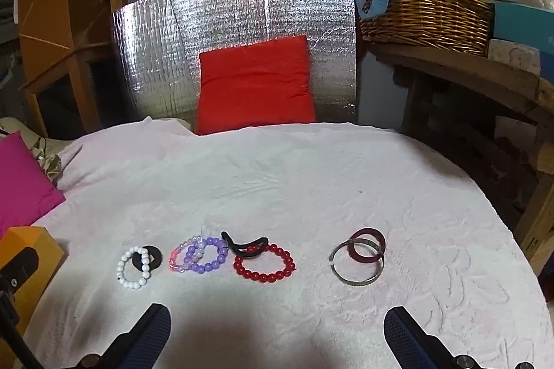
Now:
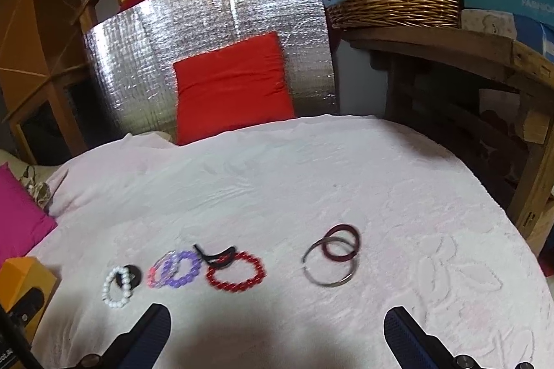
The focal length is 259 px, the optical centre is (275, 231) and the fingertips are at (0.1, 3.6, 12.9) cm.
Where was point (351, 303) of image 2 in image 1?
[376, 301]
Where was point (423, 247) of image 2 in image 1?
[441, 257]
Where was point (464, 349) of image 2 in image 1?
[474, 352]
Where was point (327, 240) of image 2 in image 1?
[354, 241]
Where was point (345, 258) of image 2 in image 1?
[371, 260]
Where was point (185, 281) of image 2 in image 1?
[210, 268]
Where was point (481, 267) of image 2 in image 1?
[491, 280]
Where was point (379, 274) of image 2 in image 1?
[402, 277]
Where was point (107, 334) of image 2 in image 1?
[119, 316]
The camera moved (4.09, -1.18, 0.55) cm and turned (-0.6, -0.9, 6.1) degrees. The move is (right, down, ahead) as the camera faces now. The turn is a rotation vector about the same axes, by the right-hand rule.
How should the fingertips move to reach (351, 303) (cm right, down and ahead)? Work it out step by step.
Match in image 1: (376, 301)
Lens distortion: too large to triangulate
Estimated depth ≈ 24.1 cm
Right of the camera ≈ 7.5 cm
Down from the camera ≈ 7.1 cm
Offset = (right, down, depth) − fingertips = (7.5, 7.1, 24.1) − (0.1, 3.6, 12.9) = (7.4, 3.5, 11.2) cm
Between the fingers? no
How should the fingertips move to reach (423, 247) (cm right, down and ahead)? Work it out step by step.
Match in image 1: (441, 257)
Lens distortion: too large to triangulate
Estimated depth ≈ 26.6 cm
Right of the camera ≈ 17.3 cm
Down from the camera ≈ 1.9 cm
Offset = (right, down, depth) − fingertips = (17.3, 1.9, 26.6) − (0.1, 3.6, 12.9) = (17.2, -1.7, 13.7) cm
Between the fingers? no
